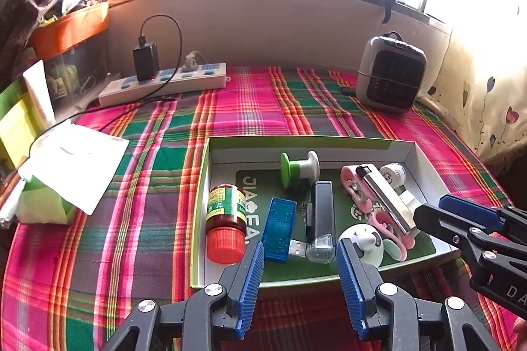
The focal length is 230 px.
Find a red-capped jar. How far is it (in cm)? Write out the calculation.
Pixel: (227, 205)
Edges: (205, 223), (246, 223)
Apparent span = 246 - 205 = 41 px
Actual span ≈ 2.9 cm
Distance from the camera = focal length * actual span / apparent span = 230 * 2.9 / 41 = 16.3 cm
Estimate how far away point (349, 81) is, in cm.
47.1
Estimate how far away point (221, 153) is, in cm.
22.6
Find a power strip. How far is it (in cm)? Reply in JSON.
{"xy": [210, 75], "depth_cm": 34.4}
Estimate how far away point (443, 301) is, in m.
0.16
